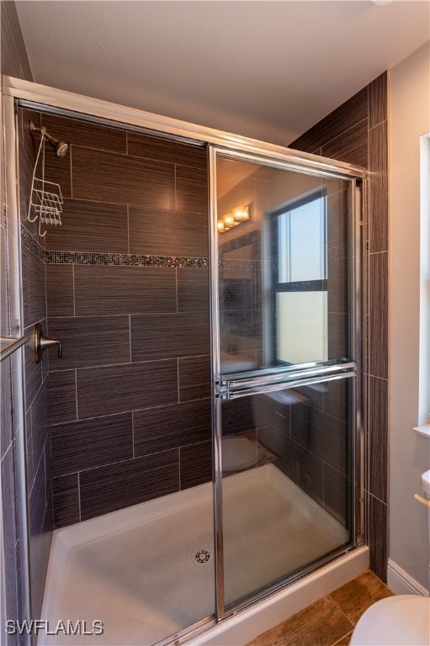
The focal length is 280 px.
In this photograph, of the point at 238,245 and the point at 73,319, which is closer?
the point at 238,245

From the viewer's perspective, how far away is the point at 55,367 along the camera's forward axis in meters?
1.62

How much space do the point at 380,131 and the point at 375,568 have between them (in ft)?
6.99

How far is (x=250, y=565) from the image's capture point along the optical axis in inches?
48.8

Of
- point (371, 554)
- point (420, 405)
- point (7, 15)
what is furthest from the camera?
point (371, 554)

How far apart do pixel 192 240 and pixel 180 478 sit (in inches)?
64.0

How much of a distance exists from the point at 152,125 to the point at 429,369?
4.88ft

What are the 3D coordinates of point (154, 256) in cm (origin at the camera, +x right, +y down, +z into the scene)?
(-39, -43, 181)

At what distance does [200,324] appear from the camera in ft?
6.44

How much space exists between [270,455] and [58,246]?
5.13ft

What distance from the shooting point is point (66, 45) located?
1.14 m

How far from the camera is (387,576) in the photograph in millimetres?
1360

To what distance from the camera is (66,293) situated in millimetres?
1613

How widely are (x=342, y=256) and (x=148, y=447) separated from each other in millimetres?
1636

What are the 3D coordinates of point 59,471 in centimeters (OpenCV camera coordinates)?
(-90, 86, 165)

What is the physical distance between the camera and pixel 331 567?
136 cm

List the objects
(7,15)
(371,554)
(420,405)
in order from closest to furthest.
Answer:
(7,15) → (420,405) → (371,554)

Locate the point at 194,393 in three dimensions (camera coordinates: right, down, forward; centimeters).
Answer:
(-14, 49, 198)

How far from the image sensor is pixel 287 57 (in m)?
1.21

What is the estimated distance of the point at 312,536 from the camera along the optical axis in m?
1.44

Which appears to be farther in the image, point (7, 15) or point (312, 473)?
point (312, 473)

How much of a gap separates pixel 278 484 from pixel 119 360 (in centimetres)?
112

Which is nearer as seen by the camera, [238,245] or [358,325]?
[238,245]
